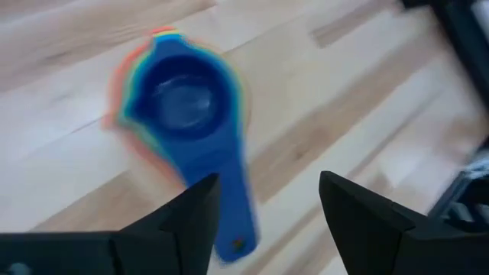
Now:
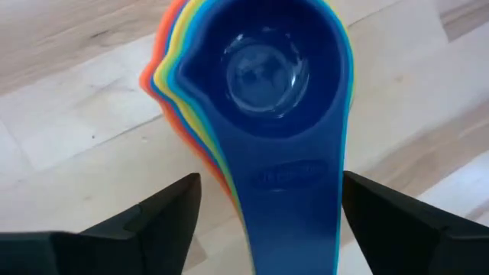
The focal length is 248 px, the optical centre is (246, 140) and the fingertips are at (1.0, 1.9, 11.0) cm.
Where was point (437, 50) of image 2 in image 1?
[311, 56]
